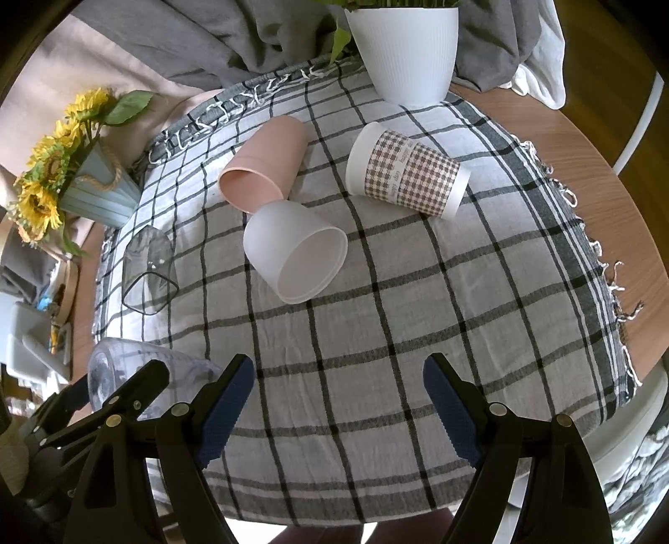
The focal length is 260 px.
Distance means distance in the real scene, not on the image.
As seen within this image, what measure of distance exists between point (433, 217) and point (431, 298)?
3.02 inches

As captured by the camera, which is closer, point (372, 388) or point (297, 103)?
point (372, 388)

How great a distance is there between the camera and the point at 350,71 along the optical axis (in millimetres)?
328

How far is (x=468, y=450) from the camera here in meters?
0.062

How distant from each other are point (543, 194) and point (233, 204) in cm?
33.6

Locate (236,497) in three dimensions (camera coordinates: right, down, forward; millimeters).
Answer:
(-98, 202, 172)

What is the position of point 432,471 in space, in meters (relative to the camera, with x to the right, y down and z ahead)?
(0.072, 0.140, 0.150)

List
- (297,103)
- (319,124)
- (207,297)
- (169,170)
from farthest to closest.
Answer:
(169,170) → (297,103) → (319,124) → (207,297)

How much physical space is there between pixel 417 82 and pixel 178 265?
38.0cm

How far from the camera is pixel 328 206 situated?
248 millimetres

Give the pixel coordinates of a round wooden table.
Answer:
(586, 168)

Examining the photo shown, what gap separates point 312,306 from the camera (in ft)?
0.713

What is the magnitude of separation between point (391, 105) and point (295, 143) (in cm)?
16.2

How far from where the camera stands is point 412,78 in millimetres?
230

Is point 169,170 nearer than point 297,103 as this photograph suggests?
No

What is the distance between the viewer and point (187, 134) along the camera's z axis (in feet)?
1.217

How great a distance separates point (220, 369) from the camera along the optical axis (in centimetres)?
21.8

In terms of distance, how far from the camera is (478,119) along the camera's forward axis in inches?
9.48
